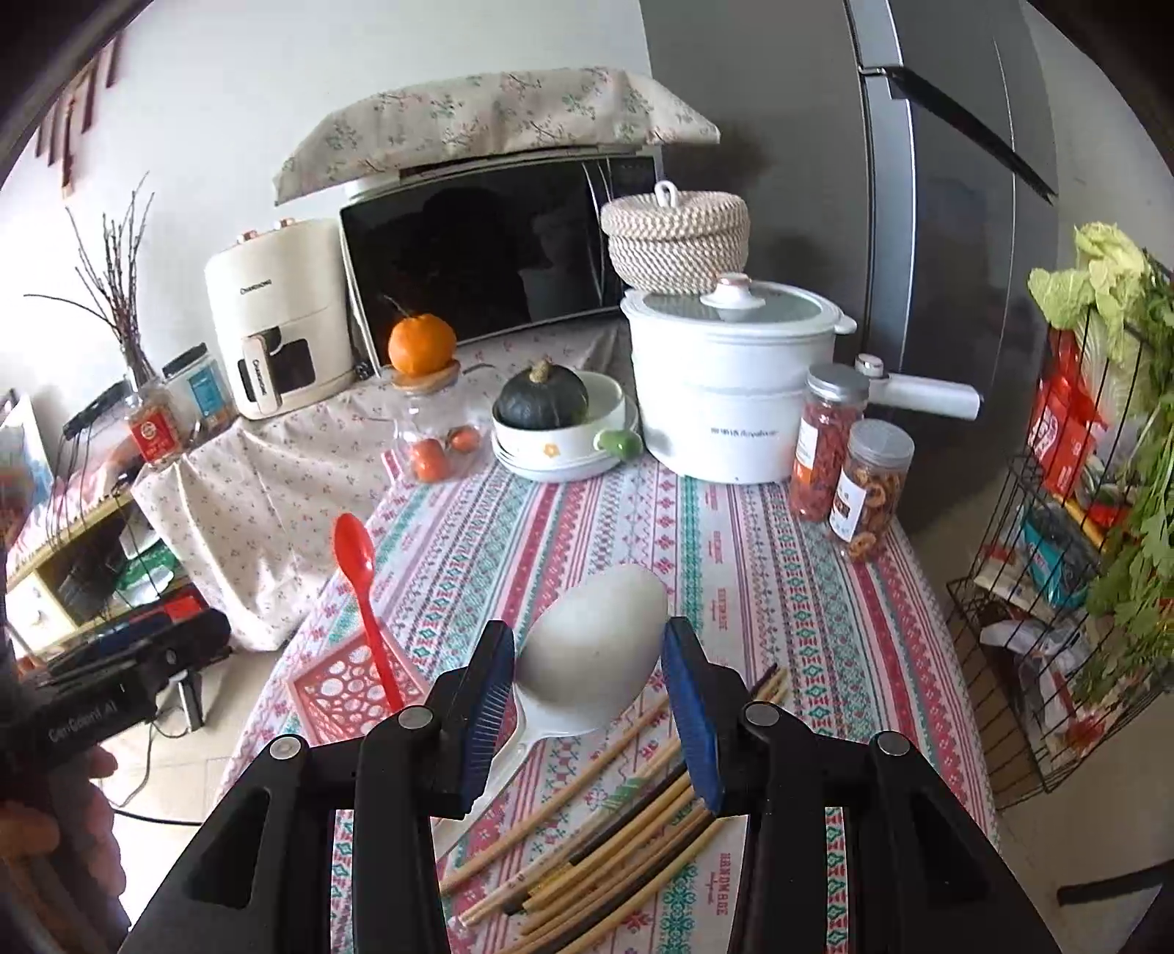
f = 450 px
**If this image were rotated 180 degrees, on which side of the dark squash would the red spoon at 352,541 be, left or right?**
right

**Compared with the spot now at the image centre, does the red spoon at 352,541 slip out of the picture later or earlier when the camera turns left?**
later

